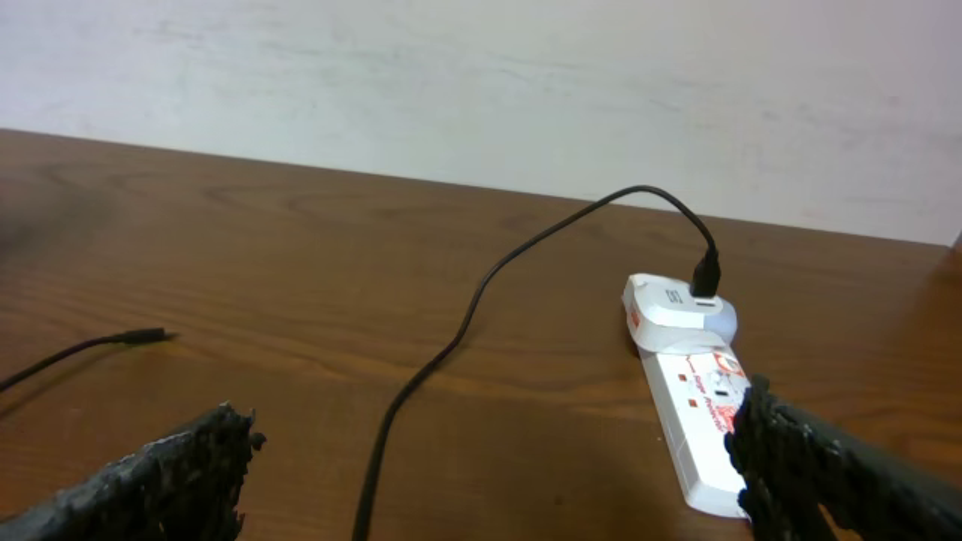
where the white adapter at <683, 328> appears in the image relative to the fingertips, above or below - above
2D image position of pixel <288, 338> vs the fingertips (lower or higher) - higher
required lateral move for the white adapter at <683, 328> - right
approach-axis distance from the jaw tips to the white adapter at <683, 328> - 20.8 cm
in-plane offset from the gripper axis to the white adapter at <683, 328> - right: 13.6 cm, then down: 10.0 cm
